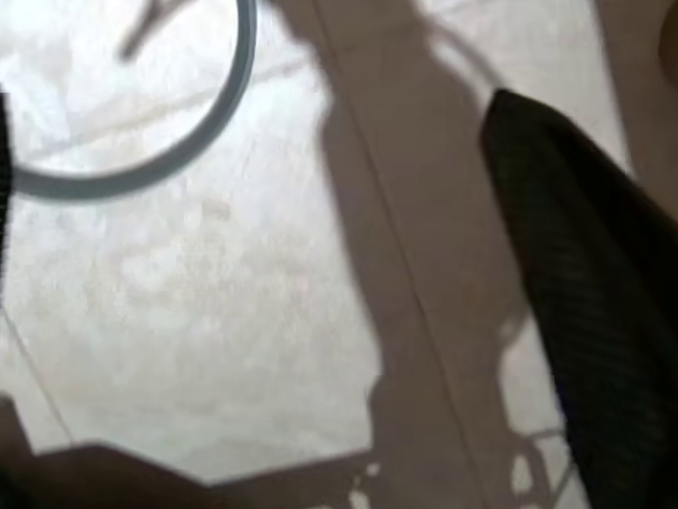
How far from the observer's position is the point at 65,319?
2.396 ft

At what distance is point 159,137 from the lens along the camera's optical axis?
67.0cm

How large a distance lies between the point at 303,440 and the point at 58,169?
0.307 m

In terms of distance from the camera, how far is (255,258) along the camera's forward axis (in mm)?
724

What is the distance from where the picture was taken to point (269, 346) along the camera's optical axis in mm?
764

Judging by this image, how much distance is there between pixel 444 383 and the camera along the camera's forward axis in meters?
0.800

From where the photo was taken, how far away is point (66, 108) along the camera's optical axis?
652mm

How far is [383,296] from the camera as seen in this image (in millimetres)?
755

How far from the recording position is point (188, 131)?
2.199 feet

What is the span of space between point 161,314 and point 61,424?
0.136 metres

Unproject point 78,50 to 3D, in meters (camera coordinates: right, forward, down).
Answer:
(-0.181, 0.634, -0.141)

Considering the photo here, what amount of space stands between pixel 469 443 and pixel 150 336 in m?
0.280

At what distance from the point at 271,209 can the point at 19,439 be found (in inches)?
11.56

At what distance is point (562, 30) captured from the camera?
672mm

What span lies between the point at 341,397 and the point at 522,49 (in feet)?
1.019

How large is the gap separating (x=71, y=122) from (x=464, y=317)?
337 mm

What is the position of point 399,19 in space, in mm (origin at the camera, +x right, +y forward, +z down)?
(40, 653, -161)

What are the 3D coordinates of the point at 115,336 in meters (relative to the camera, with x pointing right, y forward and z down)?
(-0.177, 0.743, 0.065)
